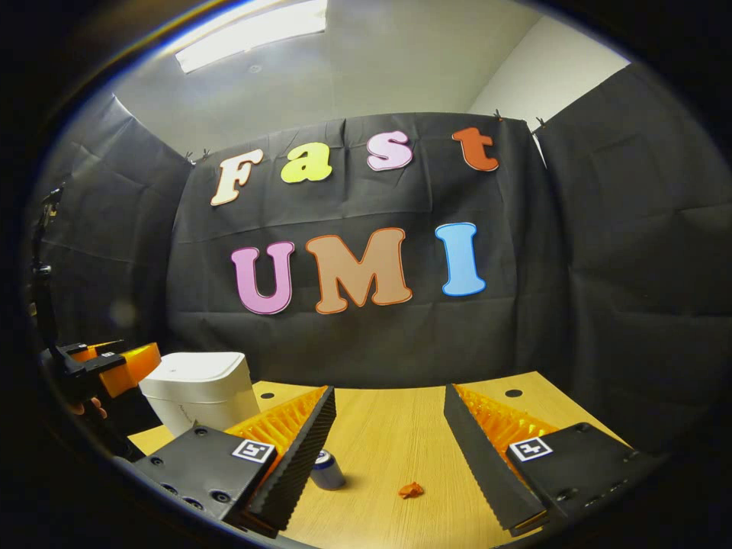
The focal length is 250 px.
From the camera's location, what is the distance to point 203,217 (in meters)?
0.963

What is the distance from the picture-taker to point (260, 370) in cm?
89.2

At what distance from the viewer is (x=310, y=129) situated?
3.415 feet

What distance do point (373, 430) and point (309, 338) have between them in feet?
1.581

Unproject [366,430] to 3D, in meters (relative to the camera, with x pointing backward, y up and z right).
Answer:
(-0.518, -0.441, -0.006)

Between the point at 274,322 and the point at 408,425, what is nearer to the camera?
the point at 408,425

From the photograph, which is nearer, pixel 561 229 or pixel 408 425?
pixel 408 425

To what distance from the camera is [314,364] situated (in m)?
0.888

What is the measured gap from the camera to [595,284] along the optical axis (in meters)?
0.692

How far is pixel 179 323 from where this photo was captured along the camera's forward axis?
0.895 m

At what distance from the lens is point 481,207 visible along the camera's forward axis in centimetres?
92.5

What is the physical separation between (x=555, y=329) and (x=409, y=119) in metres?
1.291

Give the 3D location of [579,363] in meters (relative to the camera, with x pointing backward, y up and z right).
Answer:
(-0.744, -0.420, 0.945)

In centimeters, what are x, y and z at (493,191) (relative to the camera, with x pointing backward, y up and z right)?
(-92.6, 42.1, 53.4)

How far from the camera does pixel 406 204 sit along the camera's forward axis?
94.1 cm

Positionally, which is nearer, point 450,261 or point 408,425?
point 408,425

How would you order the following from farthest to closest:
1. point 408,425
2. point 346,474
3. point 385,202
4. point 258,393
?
point 385,202 > point 258,393 > point 408,425 > point 346,474

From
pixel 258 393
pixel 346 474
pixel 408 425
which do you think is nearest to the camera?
pixel 346 474

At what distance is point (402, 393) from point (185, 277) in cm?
105.2

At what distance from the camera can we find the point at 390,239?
3.052ft

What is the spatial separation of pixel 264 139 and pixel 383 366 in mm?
1357

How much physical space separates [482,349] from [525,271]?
1.294 ft

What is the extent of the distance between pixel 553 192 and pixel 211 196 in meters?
1.626
